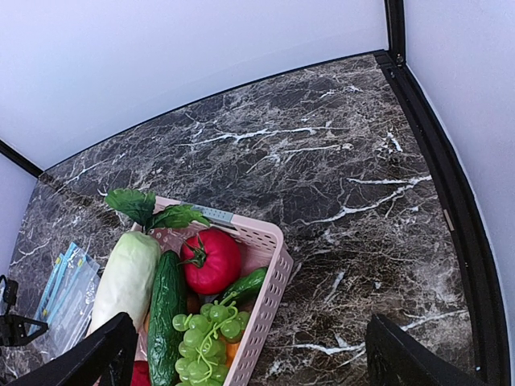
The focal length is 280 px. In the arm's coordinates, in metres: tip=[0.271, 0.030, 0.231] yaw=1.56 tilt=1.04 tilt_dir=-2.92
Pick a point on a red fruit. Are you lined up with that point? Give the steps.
Red fruit: pixel (210, 253)
Spot straight below the gripper: (325, 337)
Error right in the picture ≈ -0.113 m
Error up in the picture ≈ 0.098 m
Picture right, in the arm's axes = (cos(yaw), sin(yaw)) = (cos(1.56), sin(1.56)) = (0.011, 1.000)
Picture up, in the arm's axes = (-sin(yaw), cos(yaw)) = (-1.000, 0.011)
Move = error right × picture right + error up × picture up = -0.113 × (0.011, 1.000) + 0.098 × (-1.000, 0.011) = (-0.099, -0.112) m
New position = tip + move = (0.271, 0.030) + (-0.099, -0.112) = (0.172, -0.082) m
Length of the move = √((-0.099)² + (-0.112)²) = 0.149 m
Lined up (within 0.02 m)? 0.149 ≥ 0.02, so no
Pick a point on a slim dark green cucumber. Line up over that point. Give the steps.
Slim dark green cucumber: pixel (247, 287)
Spot straight below the gripper: (325, 337)
Error right in the picture ≈ -0.077 m
Error up in the picture ≈ 0.060 m
Picture right, in the arm's axes = (cos(yaw), sin(yaw)) = (cos(1.56), sin(1.56)) = (0.011, 1.000)
Picture up, in the arm's axes = (-sin(yaw), cos(yaw)) = (-1.000, 0.011)
Move = error right × picture right + error up × picture up = -0.077 × (0.011, 1.000) + 0.060 × (-1.000, 0.011) = (-0.061, -0.076) m
New position = tip + move = (0.271, 0.030) + (-0.061, -0.076) = (0.210, -0.046) m
Length of the move = √((-0.061)² + (-0.076)²) = 0.097 m
Already lined up (within 0.02 m)? 0.097 ≥ 0.02, so no
